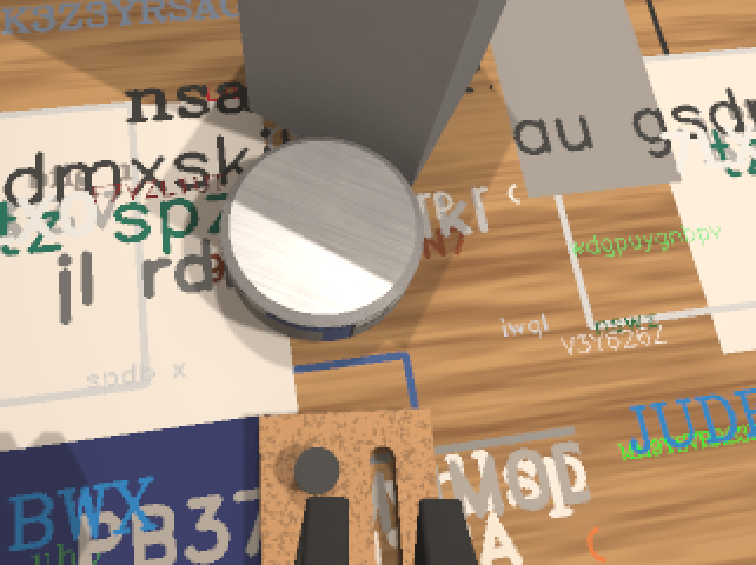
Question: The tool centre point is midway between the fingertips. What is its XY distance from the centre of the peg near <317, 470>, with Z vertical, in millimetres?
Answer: 21 millimetres

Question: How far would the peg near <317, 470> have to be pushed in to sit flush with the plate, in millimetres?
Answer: 13 millimetres

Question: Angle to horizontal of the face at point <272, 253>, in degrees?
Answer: 0 deg

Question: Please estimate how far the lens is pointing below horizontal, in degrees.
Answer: 72 deg

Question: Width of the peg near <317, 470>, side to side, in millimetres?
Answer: 18 millimetres

